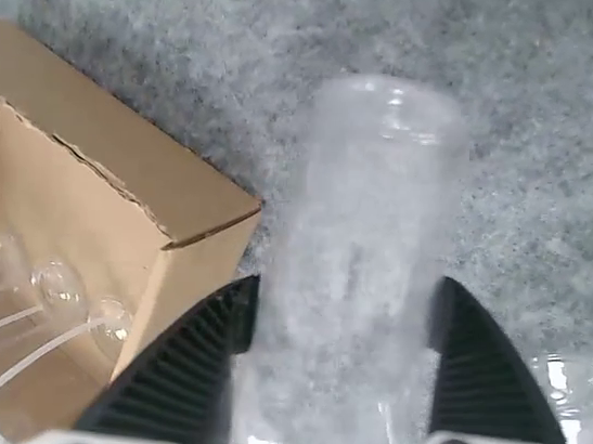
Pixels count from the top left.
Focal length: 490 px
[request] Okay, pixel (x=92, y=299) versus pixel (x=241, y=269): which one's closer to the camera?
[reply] Pixel (x=241, y=269).
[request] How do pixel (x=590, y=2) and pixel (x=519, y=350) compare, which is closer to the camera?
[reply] Pixel (x=590, y=2).
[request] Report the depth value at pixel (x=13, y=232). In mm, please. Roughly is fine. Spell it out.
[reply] Two hundred ninety-three millimetres.
